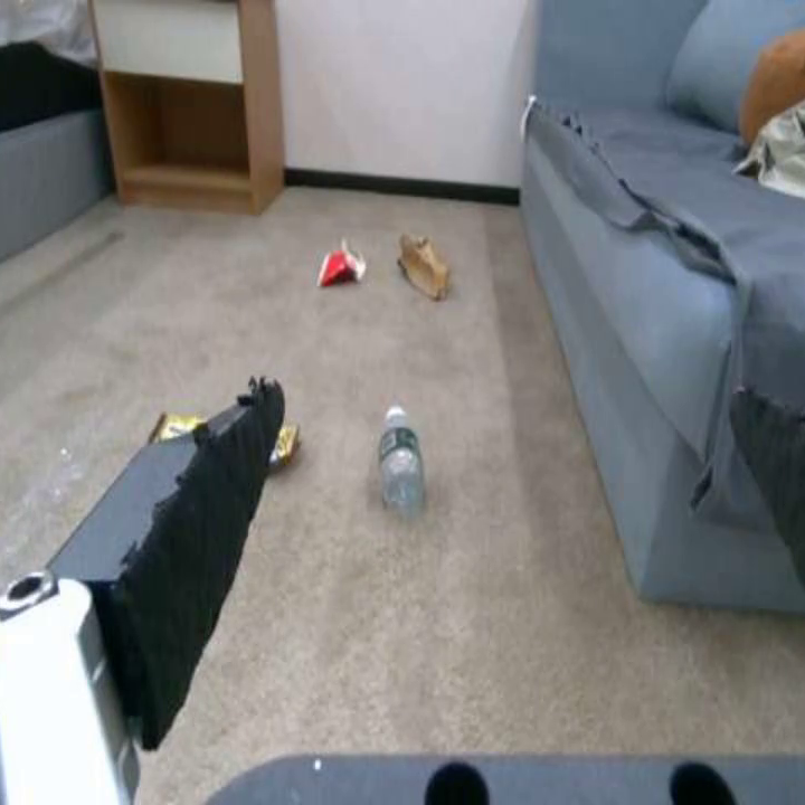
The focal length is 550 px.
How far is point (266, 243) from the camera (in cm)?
146.4
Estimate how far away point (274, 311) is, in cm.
115.7
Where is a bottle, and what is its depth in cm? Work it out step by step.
Location: (401, 458)
Edges: (394, 405), (406, 515)
Size in pixels = sqrt((406 - 394)^2 + (515 - 405)^2) = 111 px
Physical size: about 14.9 cm
Depth = focal length * physical size / size in pixels = 550 * 14.9 / 111 = 73.8 cm
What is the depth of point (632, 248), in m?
0.642
